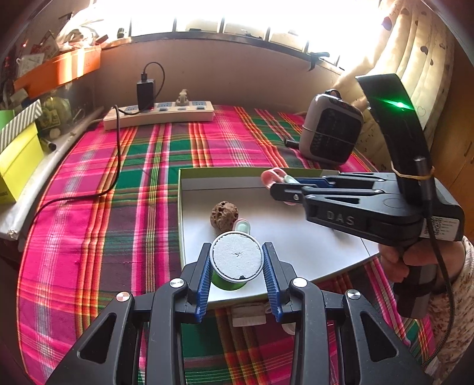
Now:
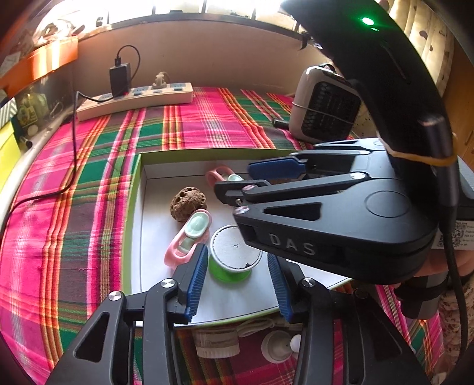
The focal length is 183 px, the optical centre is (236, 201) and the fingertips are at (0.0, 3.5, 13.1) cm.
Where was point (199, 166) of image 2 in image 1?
[230, 181]
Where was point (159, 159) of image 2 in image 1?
[197, 174]
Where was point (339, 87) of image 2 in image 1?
[343, 113]
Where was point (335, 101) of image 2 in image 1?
[339, 125]
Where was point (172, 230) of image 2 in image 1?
[211, 234]
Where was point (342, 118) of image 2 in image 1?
[344, 140]
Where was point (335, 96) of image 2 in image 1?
[339, 120]
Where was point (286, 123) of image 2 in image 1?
[296, 143]
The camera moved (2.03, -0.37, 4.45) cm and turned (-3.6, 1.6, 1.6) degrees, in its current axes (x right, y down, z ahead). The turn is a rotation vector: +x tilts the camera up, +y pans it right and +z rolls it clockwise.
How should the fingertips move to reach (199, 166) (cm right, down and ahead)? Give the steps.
In image 1: (230, 181)
Lens distortion: small
Corrected for the turn = (230, 181) rotated by (3.6, -1.6, -1.6) degrees = (224, 169)
Parallax in x = 224 - 199 = 25 px
Pixels from centre = 224 - 236 = -12 px
Depth = (focal length * move right - pixels from centre * move ahead) / parallax = (183 * 2.03 - (-12) * 4.45) / 25 = (371.49 - (-53.4)) / 25 = 424.89 / 25 = 17.0 cm
Right of the camera ≈ -3.6 cm
Down from the camera ≈ -3.3 cm
From the fingertips = (right, down, depth) - fingertips = (-3.6, -3.3, 17.0) - (0.0, 3.5, 13.1) = (-3.6, -6.8, 3.9) cm
Is that point where the fingertips would close? no
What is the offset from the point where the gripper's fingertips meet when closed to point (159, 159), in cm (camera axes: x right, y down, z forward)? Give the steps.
In image 1: (197, 174)
Lens distortion: too large to triangulate
Estimated depth ≈ 16.0 cm
Right of the camera ≈ -7.4 cm
Down from the camera ≈ -4.0 cm
From the fingertips = (right, down, depth) - fingertips = (-7.4, -4.0, 16.0) - (0.0, 3.5, 13.1) = (-7.4, -7.5, 2.9) cm
Is that point where the fingertips would close? no
